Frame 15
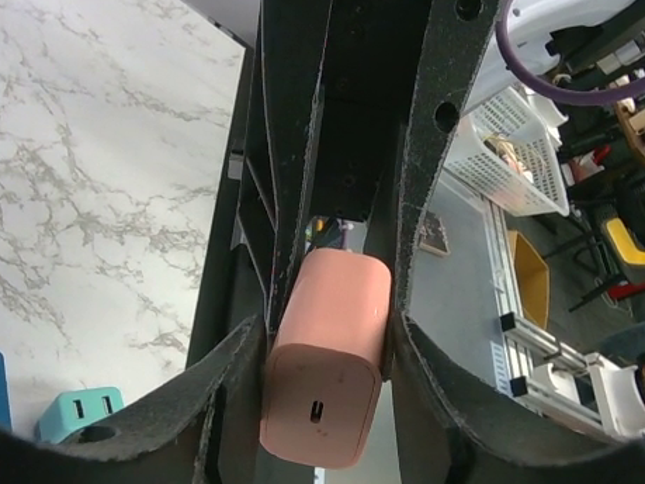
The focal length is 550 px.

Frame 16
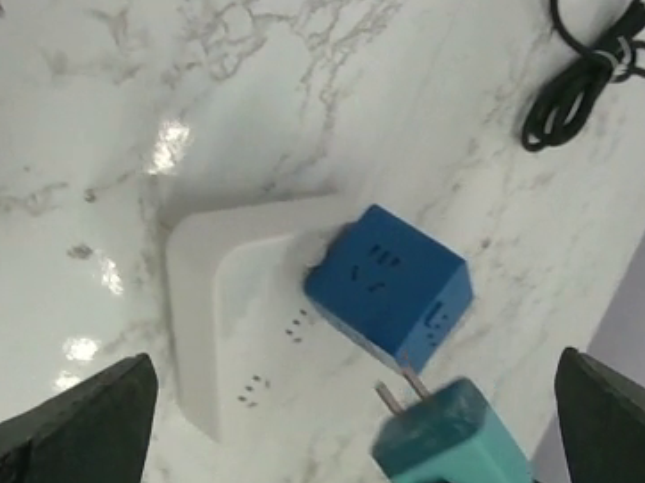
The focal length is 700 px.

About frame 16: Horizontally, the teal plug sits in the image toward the right.
